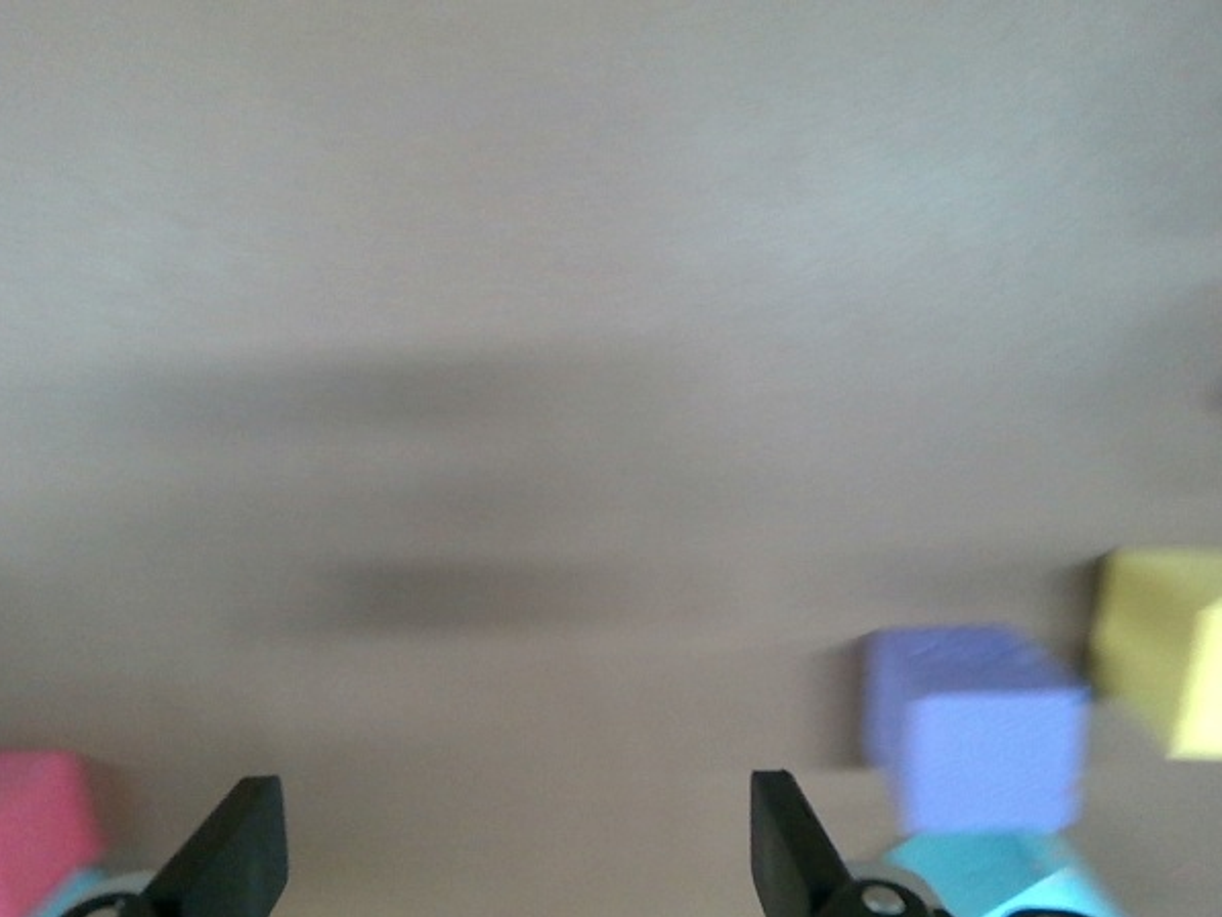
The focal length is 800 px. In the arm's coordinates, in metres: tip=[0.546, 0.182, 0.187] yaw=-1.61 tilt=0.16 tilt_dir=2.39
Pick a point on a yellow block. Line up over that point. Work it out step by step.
Yellow block: pixel (1155, 643)
Going straight down, the gripper lands at: (588, 530)
Error right in the picture ~ 0.219 m
Error up in the picture ~ -0.031 m
Picture right, in the arm's axes = (cos(yaw), sin(yaw)) = (cos(-1.61), sin(-1.61)) = (-0.039, -0.999)
Picture up, in the arm's axes = (-sin(yaw), cos(yaw)) = (0.999, -0.039)
Move = error right * picture right + error up * picture up = 0.219 * (-0.039, -0.999) + (-0.031) * (0.999, -0.039) = (-0.040, -0.218) m
Target = tip + move = (0.546, 0.182) + (-0.040, -0.218) = (0.506, -0.036) m
Distance to move = sqrt((-0.040)**2 + (-0.218)**2) = 0.222 m
Lined up before the move (within 0.02 m)? 0.222 >= 0.02, so no
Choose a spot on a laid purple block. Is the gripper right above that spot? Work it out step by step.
Laid purple block: pixel (973, 717)
Going straight down, the gripper lands at: (588, 530)
Error right in the picture ~ 0.146 m
Error up in the picture ~ -0.053 m
Picture right, in the arm's axes = (cos(yaw), sin(yaw)) = (cos(-1.61), sin(-1.61)) = (-0.039, -0.999)
Picture up, in the arm's axes = (-sin(yaw), cos(yaw)) = (0.999, -0.039)
Move = error right * picture right + error up * picture up = 0.146 * (-0.039, -0.999) + (-0.053) * (0.999, -0.039) = (-0.059, -0.144) m
Target = tip + move = (0.546, 0.182) + (-0.059, -0.144) = (0.487, 0.038) m
Distance to move = sqrt((-0.059)**2 + (-0.144)**2) = 0.156 m
Lined up (within 0.02 m)? 0.156 >= 0.02, so no
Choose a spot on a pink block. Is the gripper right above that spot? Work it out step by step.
Pink block: pixel (5, 827)
Going straight down, the gripper lands at: (588, 530)
Error right in the picture ~ -0.256 m
Error up in the picture ~ -0.128 m
Picture right, in the arm's axes = (cos(yaw), sin(yaw)) = (cos(-1.61), sin(-1.61)) = (-0.039, -0.999)
Picture up, in the arm's axes = (-sin(yaw), cos(yaw)) = (0.999, -0.039)
Move = error right * picture right + error up * picture up = -0.256 * (-0.039, -0.999) + (-0.128) * (0.999, -0.039) = (-0.118, 0.261) m
Target = tip + move = (0.546, 0.182) + (-0.118, 0.261) = (0.428, 0.443) m
Distance to move = sqrt((-0.118)**2 + 0.261**2) = 0.286 m
Lined up (within 0.02 m)? 0.286 >= 0.02, so no
